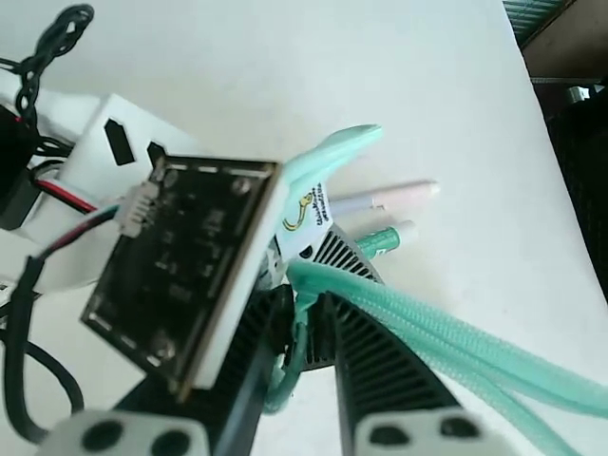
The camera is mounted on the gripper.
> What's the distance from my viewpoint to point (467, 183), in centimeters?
around 41.5 cm
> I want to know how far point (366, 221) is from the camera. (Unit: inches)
around 14.3 in
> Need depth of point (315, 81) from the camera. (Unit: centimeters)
around 37.2 cm
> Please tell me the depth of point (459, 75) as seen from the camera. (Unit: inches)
around 17.2 in
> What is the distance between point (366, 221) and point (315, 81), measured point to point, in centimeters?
around 13.0 cm
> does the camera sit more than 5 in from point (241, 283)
no
